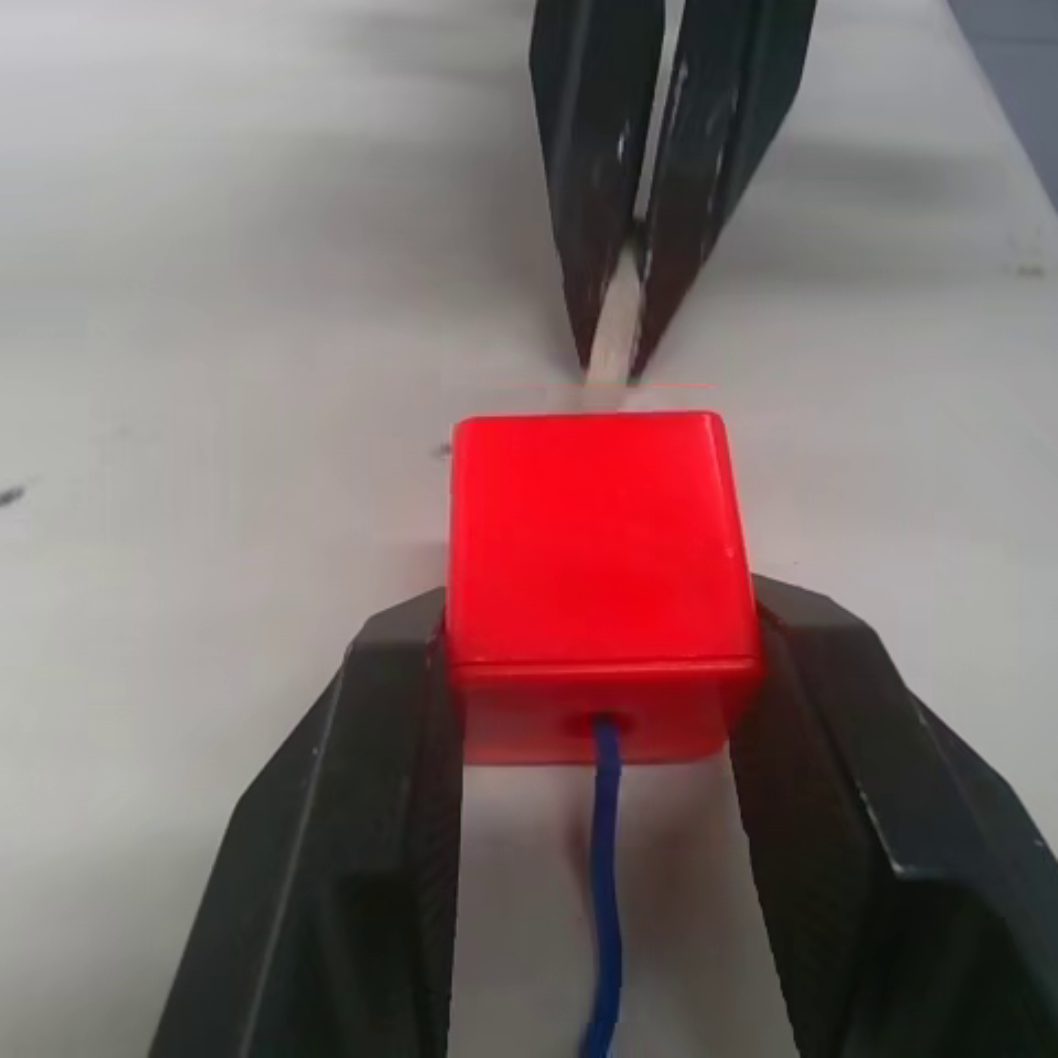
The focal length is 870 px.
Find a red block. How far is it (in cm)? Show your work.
Pixel: (596, 556)
Edge pixels: (448, 587), (750, 587)
Span in the image = 750 − 448 = 302 px
Real span ≈ 2.8 cm
Distance from the camera = focal length × real span / span in the image = 870 × 2.8 / 302 = 8.1 cm
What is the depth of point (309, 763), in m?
0.069
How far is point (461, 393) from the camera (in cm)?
12.3
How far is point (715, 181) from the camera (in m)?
0.108
